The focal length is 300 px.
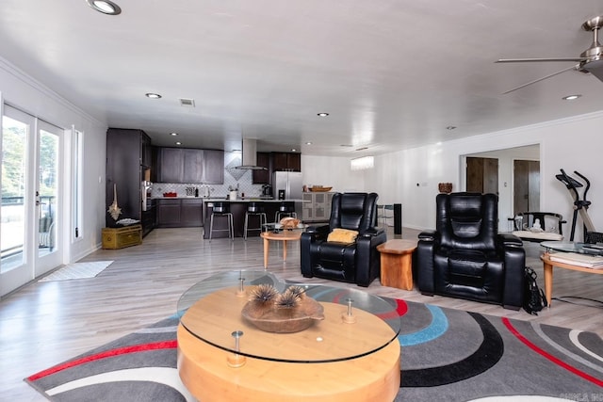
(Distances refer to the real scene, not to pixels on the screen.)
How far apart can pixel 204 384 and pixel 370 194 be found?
3306 millimetres

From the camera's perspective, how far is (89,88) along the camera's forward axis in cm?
376

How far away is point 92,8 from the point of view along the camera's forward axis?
211 centimetres

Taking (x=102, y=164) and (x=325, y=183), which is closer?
(x=102, y=164)

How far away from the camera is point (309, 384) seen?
48.0 inches

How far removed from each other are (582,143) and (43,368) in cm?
728

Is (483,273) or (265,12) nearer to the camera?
(265,12)

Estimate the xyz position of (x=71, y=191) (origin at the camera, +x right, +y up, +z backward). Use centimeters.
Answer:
(-347, 14, -451)

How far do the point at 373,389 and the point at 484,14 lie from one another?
254 centimetres

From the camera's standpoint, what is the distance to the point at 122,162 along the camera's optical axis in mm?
6016

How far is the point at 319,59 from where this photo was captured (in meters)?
2.94

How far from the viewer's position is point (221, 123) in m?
5.73

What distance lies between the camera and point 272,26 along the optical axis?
2346 millimetres

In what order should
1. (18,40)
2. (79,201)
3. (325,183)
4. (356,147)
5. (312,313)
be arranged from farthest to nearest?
(325,183) → (356,147) → (79,201) → (18,40) → (312,313)

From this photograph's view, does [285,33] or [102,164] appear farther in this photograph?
[102,164]

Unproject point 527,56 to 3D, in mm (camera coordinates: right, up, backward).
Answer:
(2109, 1356, -2795)

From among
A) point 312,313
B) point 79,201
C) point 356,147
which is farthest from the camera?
point 356,147

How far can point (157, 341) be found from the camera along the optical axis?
2135 millimetres

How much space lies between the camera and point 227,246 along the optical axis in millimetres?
6047

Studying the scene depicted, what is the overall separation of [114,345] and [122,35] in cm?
241

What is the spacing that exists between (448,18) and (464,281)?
7.67ft

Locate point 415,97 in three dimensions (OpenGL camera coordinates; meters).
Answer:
(1.54, 1.40, -4.05)

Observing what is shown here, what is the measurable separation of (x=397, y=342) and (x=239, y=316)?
0.86m
